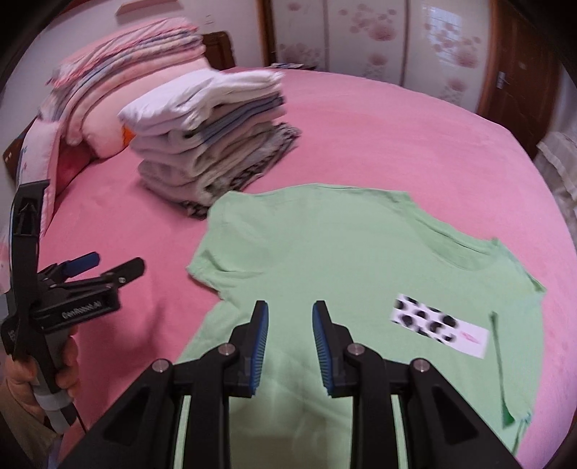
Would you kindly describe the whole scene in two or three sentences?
A light green long-sleeved garment with a black and white patch is spread out on a pink bed, with a stack of folded fabric items behind it. Black gripper fingers reach in from the bottom of the view, and a hand at the left holds another black gripper device. Cupboard doors with a floral pattern can be seen in the background.
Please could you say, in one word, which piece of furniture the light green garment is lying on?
Bed
Give the range difference of the spot at pixel [322, 240] relative to the spot at pixel [155, 367]. Answer in cm. Just the number.
19.2
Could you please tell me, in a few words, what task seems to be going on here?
Folding laundry
